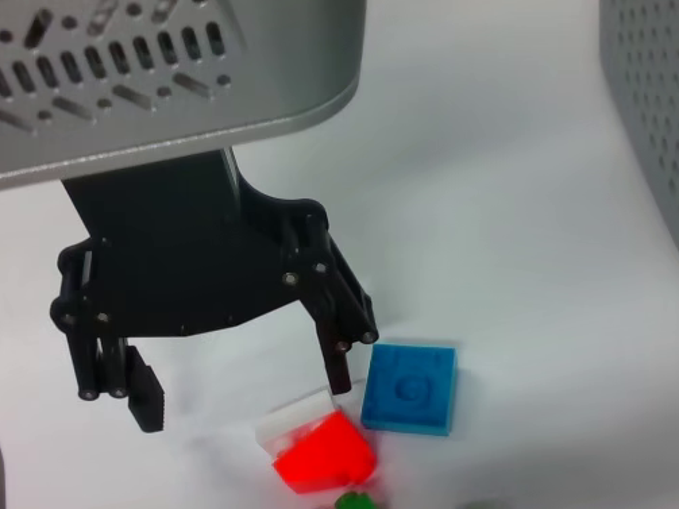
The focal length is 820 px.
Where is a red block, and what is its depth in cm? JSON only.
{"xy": [331, 458], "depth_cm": 28.9}
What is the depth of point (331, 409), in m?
0.297
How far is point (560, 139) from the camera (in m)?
0.342
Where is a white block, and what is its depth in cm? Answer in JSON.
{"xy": [294, 419], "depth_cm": 30.0}
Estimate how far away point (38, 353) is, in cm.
35.9
